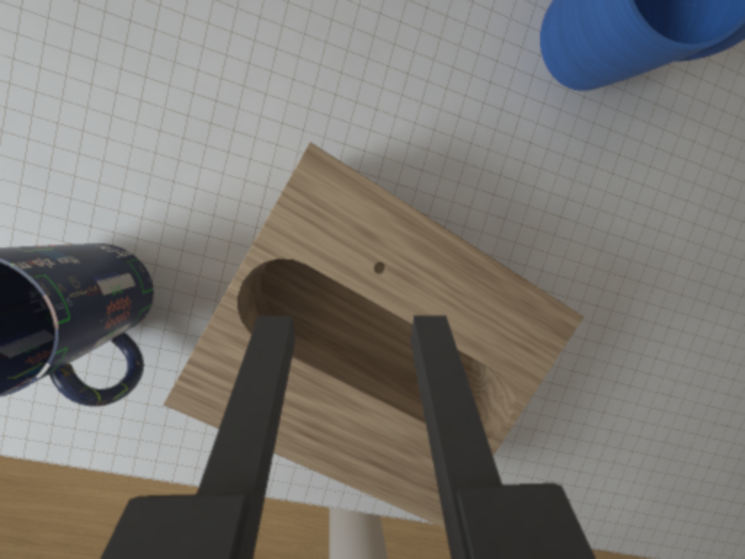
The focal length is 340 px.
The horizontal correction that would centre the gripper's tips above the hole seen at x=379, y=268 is 0.023m.
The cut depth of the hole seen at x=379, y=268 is 0.005m.
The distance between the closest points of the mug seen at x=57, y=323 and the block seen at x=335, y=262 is 0.029m.
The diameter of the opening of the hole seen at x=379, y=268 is 0.007m.
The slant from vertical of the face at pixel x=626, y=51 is 3 degrees.
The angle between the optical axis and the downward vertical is 11 degrees.
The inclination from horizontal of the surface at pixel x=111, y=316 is 89 degrees.
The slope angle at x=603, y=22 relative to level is 87 degrees.
